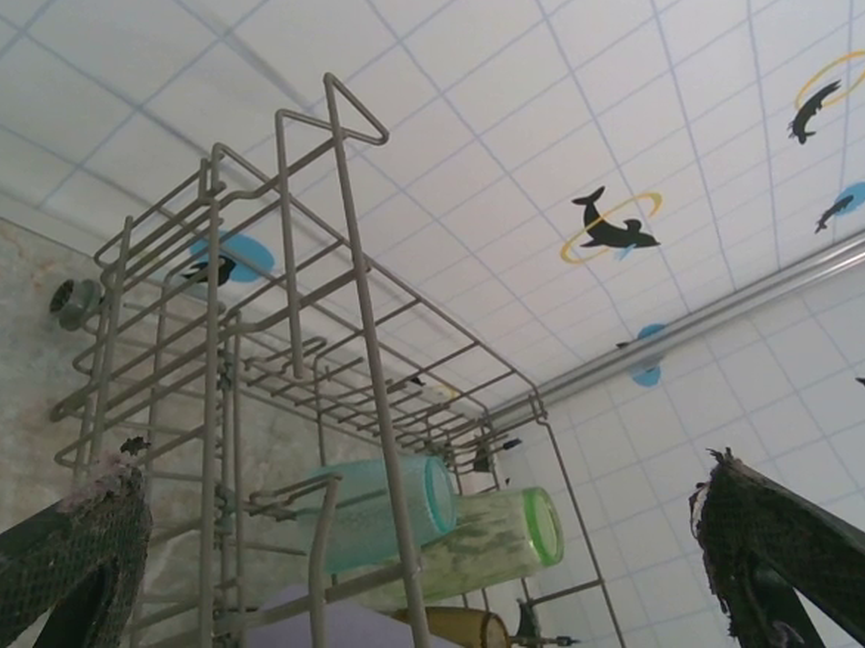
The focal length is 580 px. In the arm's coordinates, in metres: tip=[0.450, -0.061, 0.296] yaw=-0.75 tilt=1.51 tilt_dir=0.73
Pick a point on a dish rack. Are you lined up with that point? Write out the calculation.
Dish rack: at (182, 408)
Going straight down, the gripper lands: left of the image
Gap right in the image ≈ 0.083 m
Gap up in the image ≈ 0.259 m
Image right, in the arm's axes = (cos(yaw), sin(yaw)) = (cos(-0.75), sin(-0.75)) = (0.732, -0.682)
Image up, in the arm's axes = (-sin(yaw), cos(yaw)) = (0.682, 0.732)
Move = gap right × image right + gap up × image up = 0.083 × (0.732, -0.682) + 0.259 × (0.682, 0.732) = (0.237, 0.133) m
Goal = tip + move = (0.450, -0.061) + (0.237, 0.133) = (0.687, 0.072) m
Distance to move = √(0.237² + 0.133²) = 0.272 m
Lined up (within 0.02 m)? 0.272 ≥ 0.02, so no
